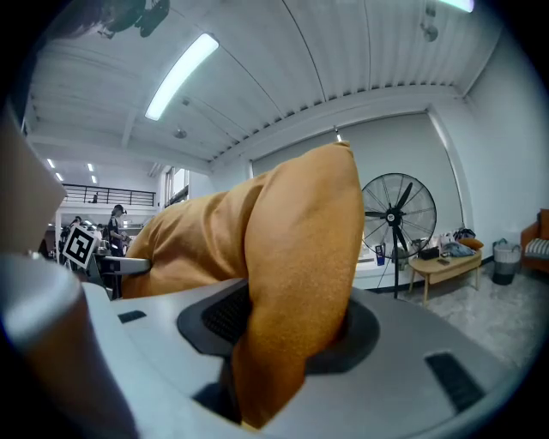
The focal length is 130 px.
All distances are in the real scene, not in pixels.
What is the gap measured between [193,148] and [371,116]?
3.201 metres

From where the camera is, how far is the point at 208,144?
7.057ft

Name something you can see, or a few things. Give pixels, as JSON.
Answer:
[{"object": "pillow", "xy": [295, 282]}]

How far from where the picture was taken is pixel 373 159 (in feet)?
5.105

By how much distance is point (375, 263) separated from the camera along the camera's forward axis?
1505 millimetres

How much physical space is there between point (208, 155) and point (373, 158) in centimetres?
312.8

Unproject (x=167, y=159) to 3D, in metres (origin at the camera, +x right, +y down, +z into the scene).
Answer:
(-2.097, -1.088, 1.863)

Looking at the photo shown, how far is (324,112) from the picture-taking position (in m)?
1.568

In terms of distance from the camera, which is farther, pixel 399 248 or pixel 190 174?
pixel 190 174

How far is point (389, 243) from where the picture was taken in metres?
1.020

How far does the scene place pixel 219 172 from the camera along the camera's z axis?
2720 millimetres

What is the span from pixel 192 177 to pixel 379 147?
438.8 centimetres

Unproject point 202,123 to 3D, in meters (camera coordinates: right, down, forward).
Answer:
(-1.216, -1.476, 1.589)

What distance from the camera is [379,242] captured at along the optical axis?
1.081m

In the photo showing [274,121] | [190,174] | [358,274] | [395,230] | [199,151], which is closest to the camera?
[395,230]

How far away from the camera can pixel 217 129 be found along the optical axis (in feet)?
6.037

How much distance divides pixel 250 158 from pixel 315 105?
153.8 centimetres

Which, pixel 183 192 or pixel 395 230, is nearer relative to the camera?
pixel 395 230
